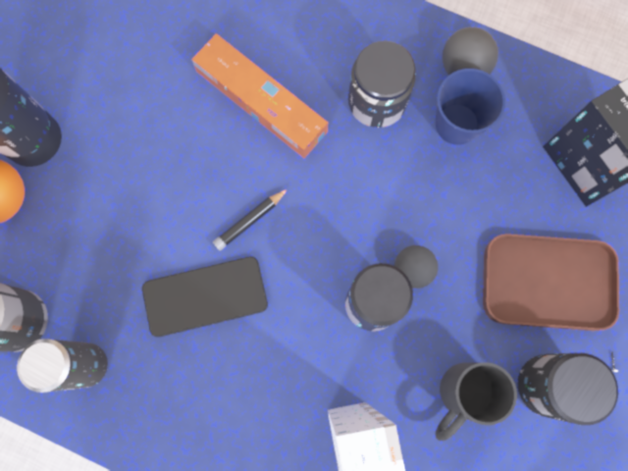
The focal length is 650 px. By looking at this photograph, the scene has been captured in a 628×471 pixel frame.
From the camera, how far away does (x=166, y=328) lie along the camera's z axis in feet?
2.590

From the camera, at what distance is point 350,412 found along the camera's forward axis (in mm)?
680

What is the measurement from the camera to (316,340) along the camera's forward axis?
2.608 ft

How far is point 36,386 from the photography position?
653 millimetres

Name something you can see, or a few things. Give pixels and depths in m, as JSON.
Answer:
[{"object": "ball", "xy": [417, 265], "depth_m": 0.760}, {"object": "box", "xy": [260, 95], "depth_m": 0.816}]

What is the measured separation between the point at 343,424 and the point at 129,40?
1.921 feet

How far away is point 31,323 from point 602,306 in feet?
2.228

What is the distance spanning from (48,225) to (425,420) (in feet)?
1.715

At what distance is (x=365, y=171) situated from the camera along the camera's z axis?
836mm

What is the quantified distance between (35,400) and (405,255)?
473mm

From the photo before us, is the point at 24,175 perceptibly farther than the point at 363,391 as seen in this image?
Yes

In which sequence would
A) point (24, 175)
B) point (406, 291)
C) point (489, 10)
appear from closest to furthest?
point (406, 291)
point (24, 175)
point (489, 10)

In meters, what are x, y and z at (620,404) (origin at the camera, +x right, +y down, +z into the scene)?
(0.366, 0.202, 0.781)

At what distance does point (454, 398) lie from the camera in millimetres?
703

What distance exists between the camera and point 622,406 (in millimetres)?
781

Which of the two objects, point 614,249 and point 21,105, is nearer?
point 21,105

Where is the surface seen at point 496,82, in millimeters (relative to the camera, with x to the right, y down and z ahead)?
(216, -181, 776)

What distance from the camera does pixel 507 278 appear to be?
0.807 m
